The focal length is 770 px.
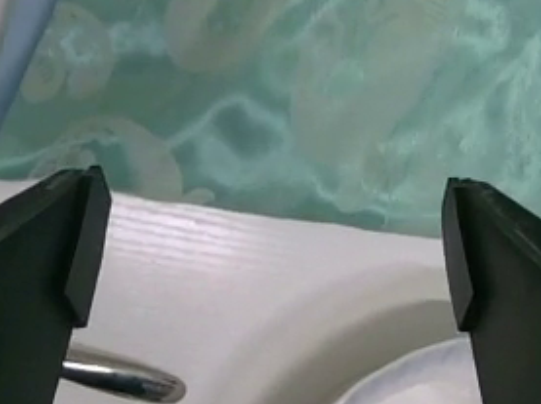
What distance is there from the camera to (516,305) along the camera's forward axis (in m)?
0.11

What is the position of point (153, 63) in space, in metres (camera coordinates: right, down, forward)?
(-0.043, -0.052, 0.282)

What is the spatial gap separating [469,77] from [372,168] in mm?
64

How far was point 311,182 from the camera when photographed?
348 mm

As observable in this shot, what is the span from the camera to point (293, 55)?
0.31 m

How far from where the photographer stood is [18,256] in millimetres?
117

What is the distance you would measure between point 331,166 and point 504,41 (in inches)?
4.06

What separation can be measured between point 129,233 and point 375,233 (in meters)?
0.13

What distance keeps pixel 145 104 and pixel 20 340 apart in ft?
0.59

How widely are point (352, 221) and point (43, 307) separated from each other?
0.25m

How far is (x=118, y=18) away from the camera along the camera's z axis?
268mm

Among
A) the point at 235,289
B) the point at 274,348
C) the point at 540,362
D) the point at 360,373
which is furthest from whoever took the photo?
the point at 360,373

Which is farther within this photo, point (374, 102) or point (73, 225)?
point (374, 102)

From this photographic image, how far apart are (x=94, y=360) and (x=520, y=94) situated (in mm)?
237

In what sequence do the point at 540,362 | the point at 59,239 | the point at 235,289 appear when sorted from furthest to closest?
the point at 235,289 → the point at 59,239 → the point at 540,362

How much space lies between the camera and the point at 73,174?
0.482 feet

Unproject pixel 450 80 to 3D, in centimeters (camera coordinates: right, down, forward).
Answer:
(8.4, -5.7, 35.4)

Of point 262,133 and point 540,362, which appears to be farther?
point 262,133

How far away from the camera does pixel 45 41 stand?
0.26 m

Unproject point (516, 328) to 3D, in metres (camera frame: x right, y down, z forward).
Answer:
(0.035, 0.018, 0.111)

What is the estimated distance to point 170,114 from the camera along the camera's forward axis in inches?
11.67

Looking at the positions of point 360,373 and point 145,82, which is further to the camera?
point 360,373

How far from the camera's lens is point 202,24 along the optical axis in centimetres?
28.5
